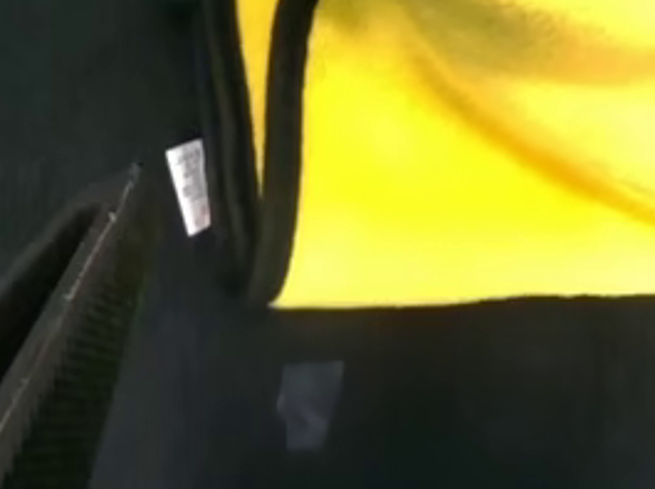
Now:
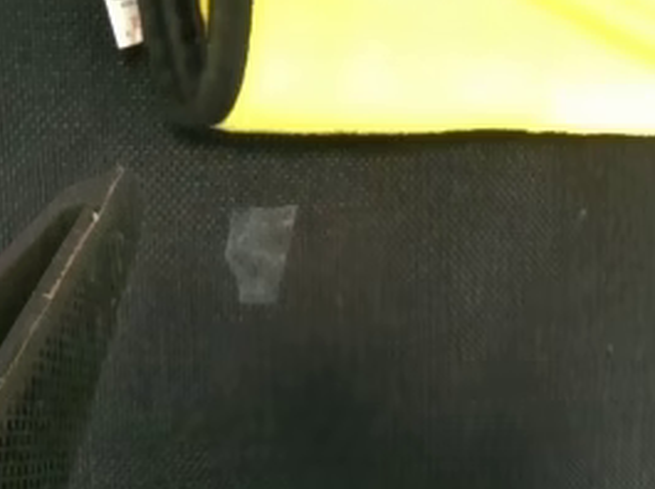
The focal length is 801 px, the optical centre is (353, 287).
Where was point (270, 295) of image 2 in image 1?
[317, 443]
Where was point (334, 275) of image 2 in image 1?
[376, 428]
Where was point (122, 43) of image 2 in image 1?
[191, 230]
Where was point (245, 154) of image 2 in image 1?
[299, 330]
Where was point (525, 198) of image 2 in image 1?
[561, 356]
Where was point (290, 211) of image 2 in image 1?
[337, 371]
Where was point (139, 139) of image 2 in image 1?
[205, 311]
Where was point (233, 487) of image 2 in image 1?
out of view
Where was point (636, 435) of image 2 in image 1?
out of view
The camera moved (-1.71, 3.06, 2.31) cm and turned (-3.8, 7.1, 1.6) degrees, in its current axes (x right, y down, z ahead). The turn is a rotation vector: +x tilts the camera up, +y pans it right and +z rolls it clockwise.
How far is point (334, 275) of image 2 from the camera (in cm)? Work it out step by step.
In image 1: (376, 428)
Lens distortion: small
With the camera's turn undone = (376, 428) rotated by (3.8, -7.1, -1.6) degrees = (280, 375)
Parallax in y = 375 − 275 = 100 px
Pixels from centre = 375 − 287 = 88 px
Depth = (focal length × move down − pixels from centre × move ahead) ÷ parallax = (801 × 3.06 − 88 × 2.31) ÷ 100 = (2451.06 − 203.28) ÷ 100 = 2247.78 ÷ 100 = 22.5 cm
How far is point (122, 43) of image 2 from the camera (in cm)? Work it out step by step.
In image 1: (191, 230)
Lens distortion: small
With the camera's turn undone = (191, 230) rotated by (3.8, -7.1, -1.6) degrees = (81, 180)
Parallax in y = 180 − 43 = 137 px
Pixels from centre = 180 − 287 = -107 px
Depth = (focal length × move down − pixels from centre × move ahead) ÷ parallax = (801 × 3.06 − (-107) × 2.31) ÷ 137 = (2451.06 − (-247.17)) ÷ 137 = 2698.23 ÷ 137 = 19.7 cm
